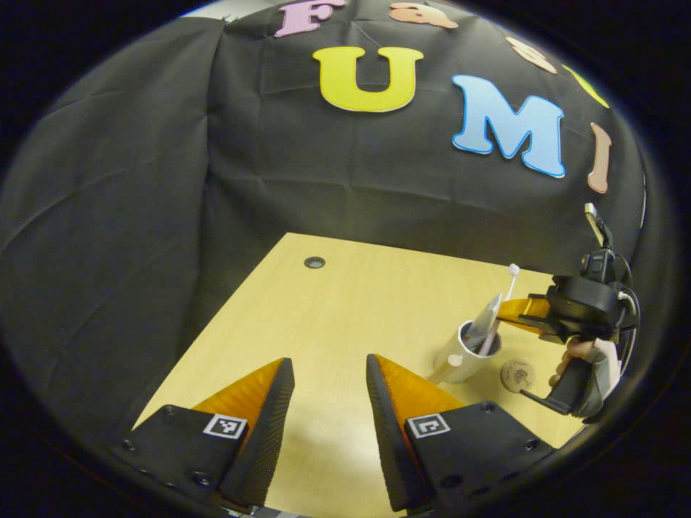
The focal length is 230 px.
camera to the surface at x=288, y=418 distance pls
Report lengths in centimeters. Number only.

27.7

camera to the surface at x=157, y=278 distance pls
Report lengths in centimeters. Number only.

62.3

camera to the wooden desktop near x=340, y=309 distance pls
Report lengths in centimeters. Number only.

52.5

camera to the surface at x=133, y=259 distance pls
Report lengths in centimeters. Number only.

50.5

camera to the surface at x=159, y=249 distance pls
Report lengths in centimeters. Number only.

61.5

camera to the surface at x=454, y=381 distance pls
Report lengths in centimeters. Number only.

34.0

